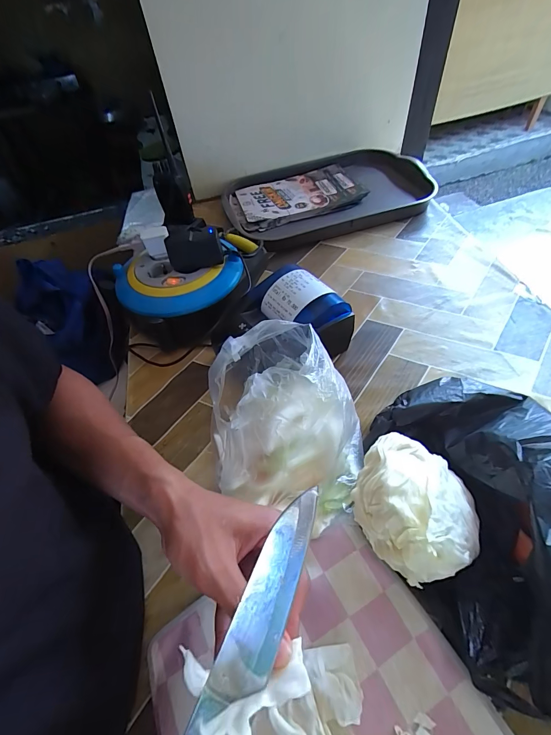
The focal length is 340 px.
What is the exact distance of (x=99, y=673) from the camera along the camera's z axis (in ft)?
0.834

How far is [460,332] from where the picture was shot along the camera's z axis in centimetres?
47.4

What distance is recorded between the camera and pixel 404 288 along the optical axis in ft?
1.771

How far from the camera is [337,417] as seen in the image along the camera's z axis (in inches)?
11.56

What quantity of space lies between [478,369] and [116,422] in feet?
1.394

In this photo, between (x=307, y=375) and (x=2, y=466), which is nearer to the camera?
(x=2, y=466)

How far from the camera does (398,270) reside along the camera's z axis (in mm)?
570

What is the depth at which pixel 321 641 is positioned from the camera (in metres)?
0.265

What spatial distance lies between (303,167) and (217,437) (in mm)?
669

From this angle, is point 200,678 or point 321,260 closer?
point 200,678

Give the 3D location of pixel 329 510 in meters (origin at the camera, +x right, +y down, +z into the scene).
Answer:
(0.050, 0.134, 0.318)

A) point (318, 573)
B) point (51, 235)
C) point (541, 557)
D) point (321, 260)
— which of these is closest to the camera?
point (541, 557)

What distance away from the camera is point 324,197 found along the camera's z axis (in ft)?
2.313

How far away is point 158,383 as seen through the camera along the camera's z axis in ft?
1.504

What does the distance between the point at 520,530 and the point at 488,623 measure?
0.273ft

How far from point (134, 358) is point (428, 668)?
0.452 metres

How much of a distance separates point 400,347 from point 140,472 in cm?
35.8

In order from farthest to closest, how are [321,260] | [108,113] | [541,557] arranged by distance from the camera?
1. [108,113]
2. [321,260]
3. [541,557]

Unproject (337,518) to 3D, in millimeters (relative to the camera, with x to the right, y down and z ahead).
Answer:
(57, 140, 315)

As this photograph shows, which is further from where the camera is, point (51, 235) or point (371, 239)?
point (51, 235)

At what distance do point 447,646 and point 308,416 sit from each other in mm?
207

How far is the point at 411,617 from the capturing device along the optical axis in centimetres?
27.5

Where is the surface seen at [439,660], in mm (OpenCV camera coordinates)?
(125, 223, 260)
